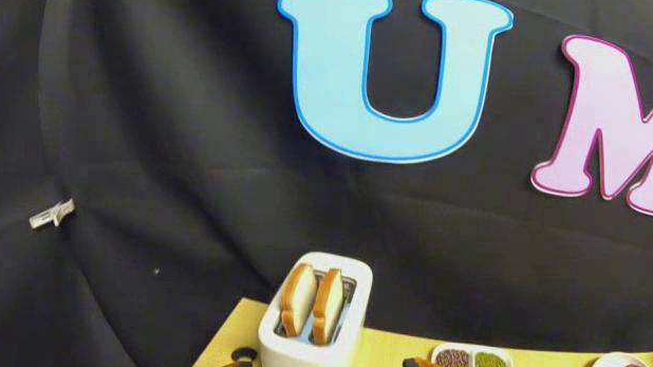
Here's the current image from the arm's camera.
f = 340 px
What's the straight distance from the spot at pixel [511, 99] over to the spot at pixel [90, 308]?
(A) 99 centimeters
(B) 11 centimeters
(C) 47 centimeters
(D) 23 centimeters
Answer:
A
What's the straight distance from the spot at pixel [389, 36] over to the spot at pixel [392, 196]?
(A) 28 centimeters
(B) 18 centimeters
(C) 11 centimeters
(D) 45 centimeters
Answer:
A
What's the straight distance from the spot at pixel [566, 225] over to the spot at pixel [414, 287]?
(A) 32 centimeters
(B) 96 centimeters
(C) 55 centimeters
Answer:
A
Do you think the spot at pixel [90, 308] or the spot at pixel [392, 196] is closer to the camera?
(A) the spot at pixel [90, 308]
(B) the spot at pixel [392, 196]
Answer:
B
